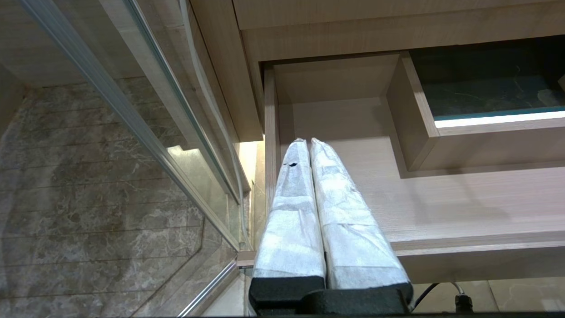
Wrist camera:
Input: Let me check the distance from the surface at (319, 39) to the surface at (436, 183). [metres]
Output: 0.343
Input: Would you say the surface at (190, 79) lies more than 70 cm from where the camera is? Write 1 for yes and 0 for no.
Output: 0
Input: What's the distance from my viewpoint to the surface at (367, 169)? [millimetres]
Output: 585
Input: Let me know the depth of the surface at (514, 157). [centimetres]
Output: 55.3
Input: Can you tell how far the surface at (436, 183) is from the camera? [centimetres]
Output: 56.1
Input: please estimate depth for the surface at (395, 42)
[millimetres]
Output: 509
